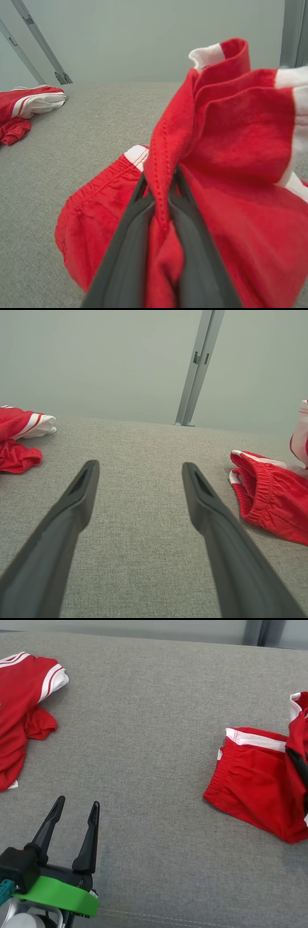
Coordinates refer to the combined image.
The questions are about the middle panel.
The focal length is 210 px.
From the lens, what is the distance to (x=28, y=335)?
22.26 inches

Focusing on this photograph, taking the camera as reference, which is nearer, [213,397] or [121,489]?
[121,489]

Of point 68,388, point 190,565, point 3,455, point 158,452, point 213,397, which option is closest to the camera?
point 190,565

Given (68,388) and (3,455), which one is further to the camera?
(68,388)

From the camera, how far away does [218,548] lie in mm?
70

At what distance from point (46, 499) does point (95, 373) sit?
54.9 centimetres

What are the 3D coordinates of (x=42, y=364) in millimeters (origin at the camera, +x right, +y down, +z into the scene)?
(-350, -317, 615)

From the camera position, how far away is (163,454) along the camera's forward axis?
34.8 cm

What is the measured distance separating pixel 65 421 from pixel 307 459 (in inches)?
15.86

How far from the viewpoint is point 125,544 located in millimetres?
208

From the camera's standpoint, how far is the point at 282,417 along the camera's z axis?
34.41 inches

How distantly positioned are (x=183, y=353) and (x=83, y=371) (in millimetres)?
330

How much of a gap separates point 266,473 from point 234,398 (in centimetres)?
61.9

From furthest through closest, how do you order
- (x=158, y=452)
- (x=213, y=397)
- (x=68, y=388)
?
(x=213, y=397) → (x=68, y=388) → (x=158, y=452)

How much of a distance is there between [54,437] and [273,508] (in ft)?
1.068

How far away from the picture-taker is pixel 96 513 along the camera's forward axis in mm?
229

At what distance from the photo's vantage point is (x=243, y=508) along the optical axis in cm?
26.8

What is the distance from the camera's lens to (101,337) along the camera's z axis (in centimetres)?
60.3

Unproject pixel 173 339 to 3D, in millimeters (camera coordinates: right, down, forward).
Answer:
(62, -388, 640)

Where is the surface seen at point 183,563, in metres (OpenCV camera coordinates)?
(0.028, 0.096, 0.207)

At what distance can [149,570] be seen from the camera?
0.641 feet

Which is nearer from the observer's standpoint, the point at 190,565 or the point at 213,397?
the point at 190,565

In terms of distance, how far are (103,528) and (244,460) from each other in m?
0.207
